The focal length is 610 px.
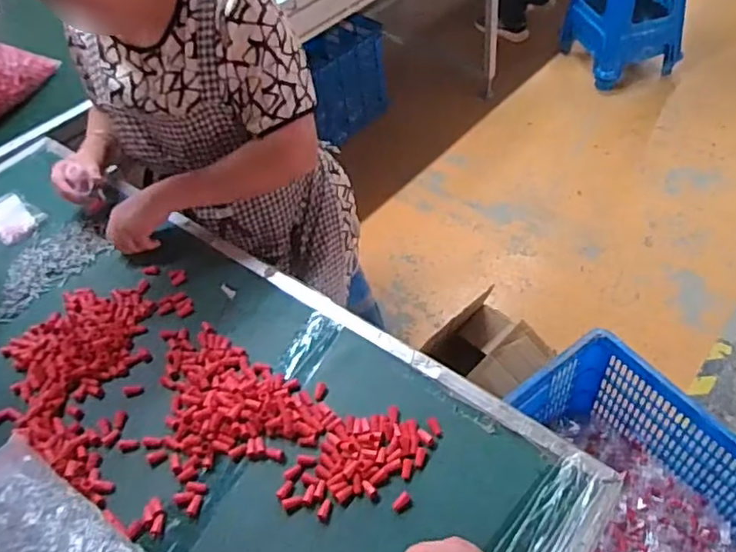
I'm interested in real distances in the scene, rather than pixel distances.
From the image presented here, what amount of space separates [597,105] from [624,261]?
2.825 ft

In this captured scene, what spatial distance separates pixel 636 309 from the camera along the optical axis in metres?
1.748

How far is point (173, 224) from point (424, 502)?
59.6 cm

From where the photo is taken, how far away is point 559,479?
69.4cm

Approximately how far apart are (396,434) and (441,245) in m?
1.245

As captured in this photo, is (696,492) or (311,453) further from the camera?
(696,492)

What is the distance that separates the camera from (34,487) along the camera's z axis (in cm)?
74.8

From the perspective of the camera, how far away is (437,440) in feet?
2.467

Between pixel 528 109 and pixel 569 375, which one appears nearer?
pixel 569 375

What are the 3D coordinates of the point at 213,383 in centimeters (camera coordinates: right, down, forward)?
(-20.1, 14.4, 84.6)

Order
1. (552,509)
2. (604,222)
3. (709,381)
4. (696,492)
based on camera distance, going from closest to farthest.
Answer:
(552,509) → (696,492) → (709,381) → (604,222)

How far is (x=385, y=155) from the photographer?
2.455 metres

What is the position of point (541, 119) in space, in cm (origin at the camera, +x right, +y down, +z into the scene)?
(68.6, -61.3, 230.1)

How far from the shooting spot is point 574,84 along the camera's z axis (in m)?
2.462

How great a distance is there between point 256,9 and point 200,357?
1.687 feet

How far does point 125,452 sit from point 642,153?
6.634 ft

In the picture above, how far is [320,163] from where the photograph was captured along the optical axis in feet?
3.926

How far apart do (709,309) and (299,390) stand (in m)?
1.391

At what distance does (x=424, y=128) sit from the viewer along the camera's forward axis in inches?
95.89

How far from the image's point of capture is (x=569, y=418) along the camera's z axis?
1476 millimetres

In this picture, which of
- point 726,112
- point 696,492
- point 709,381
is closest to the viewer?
point 696,492

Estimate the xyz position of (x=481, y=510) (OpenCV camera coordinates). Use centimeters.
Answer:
(13.6, 27.6, 69.8)

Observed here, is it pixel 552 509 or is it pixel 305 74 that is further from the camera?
pixel 305 74
